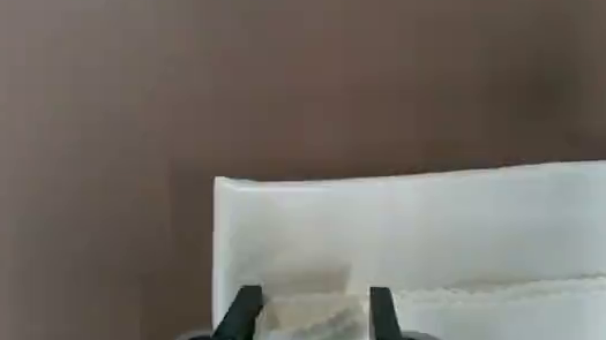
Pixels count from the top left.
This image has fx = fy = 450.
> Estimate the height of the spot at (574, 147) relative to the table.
Its height is 0.0 cm.
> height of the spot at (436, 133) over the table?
It's 0.0 cm up.
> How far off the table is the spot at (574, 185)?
It's 3.5 cm up.
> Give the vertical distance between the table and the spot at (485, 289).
Its height is 2.9 cm.
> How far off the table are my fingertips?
The drop is 2.6 cm.
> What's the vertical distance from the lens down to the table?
The camera is at 18.6 cm.
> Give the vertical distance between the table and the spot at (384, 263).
Its height is 2.8 cm.
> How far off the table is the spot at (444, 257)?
Its height is 2.9 cm.
